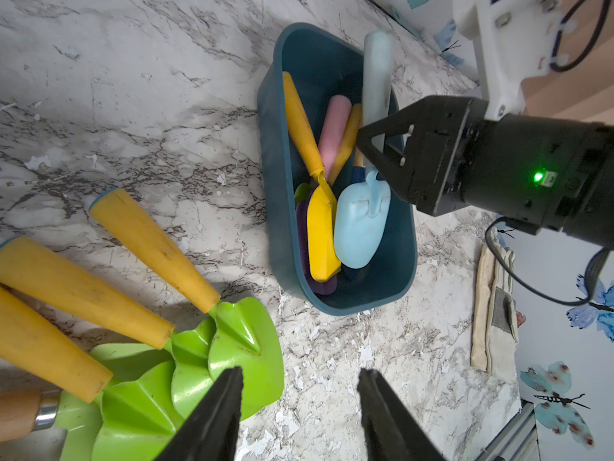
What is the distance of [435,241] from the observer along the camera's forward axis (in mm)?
448

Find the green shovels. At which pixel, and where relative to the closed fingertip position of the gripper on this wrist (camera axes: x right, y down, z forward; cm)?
[247, 339], offset (-4.5, 3.0, 11.0)

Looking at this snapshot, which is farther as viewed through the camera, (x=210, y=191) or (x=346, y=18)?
(x=346, y=18)

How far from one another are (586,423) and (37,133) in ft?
3.159

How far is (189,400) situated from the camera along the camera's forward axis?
171 mm

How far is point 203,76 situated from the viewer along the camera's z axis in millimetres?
238

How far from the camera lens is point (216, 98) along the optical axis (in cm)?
24.3

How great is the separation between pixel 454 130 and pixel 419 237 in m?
0.292

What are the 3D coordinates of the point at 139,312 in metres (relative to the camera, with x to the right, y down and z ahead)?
(-0.108, 0.050, 0.162)

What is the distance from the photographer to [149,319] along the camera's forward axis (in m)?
0.165

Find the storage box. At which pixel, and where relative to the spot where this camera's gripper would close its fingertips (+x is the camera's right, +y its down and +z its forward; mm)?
(274, 199), offset (-26, -77, 134)

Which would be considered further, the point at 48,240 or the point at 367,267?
the point at 367,267

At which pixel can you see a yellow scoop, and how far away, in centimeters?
(320,232), 24.7 centimeters

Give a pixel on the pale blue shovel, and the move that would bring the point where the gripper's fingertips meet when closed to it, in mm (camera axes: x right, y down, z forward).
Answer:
(360, 228), offset (53, -54, 149)

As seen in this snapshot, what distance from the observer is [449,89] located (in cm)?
56.5

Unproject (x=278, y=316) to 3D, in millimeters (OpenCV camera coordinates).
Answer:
(-28, 80, 252)

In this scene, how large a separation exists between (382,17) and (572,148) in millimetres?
436

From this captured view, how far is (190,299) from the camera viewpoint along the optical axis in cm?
18.6

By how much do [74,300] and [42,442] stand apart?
0.277 ft

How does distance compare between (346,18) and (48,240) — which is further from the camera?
(346,18)

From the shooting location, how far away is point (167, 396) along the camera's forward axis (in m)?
0.166
